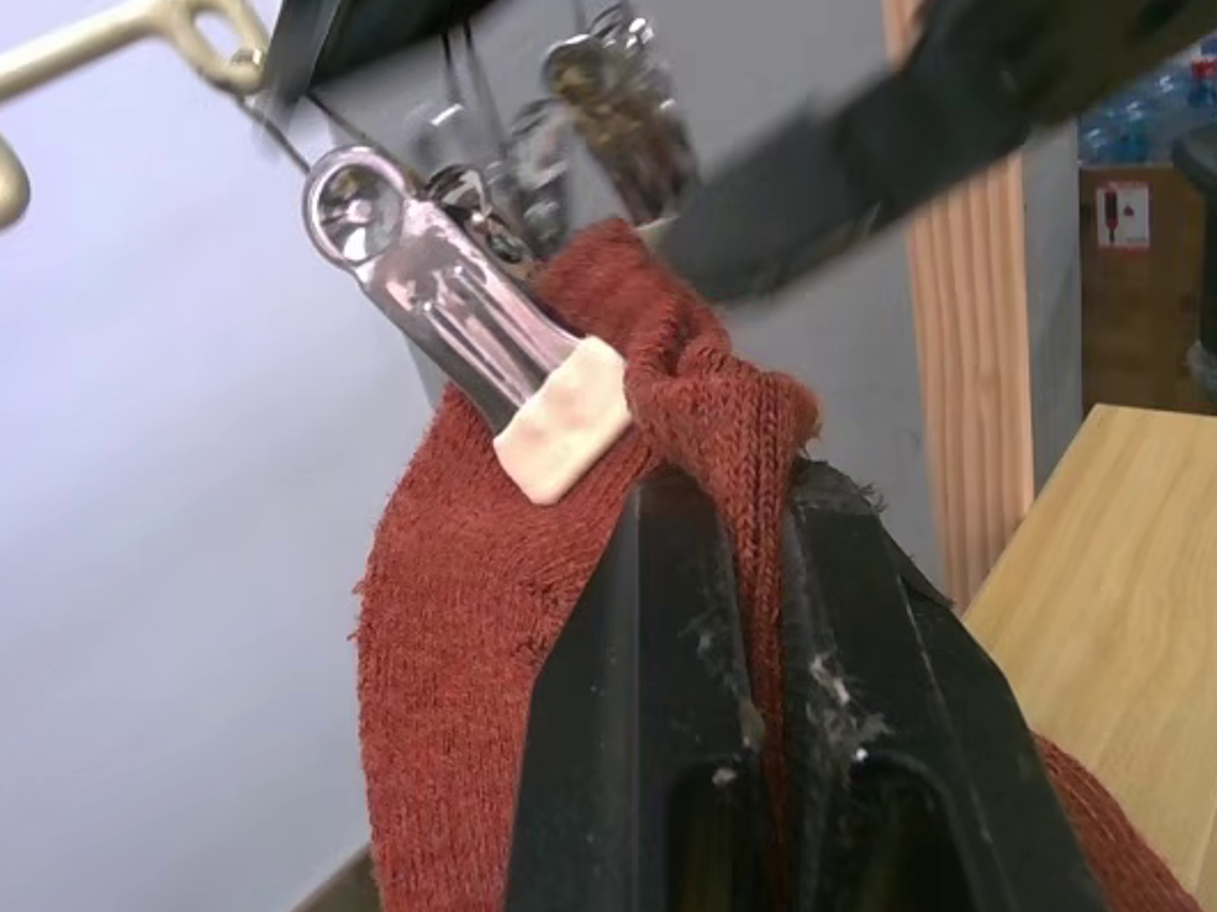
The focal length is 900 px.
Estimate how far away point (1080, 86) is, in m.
0.11
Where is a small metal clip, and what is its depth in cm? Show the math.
Location: (442, 299)
Endpoints: (386, 318), (467, 234)
Size in pixels = √((467 - 386)² + (318 - 234)²) = 117 px
True size ≈ 1.7 cm
Distance = focal length · true size / size in pixels = 900 · 1.7 / 117 = 13.1 cm
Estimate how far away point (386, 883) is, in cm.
10.0
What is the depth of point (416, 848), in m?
0.10
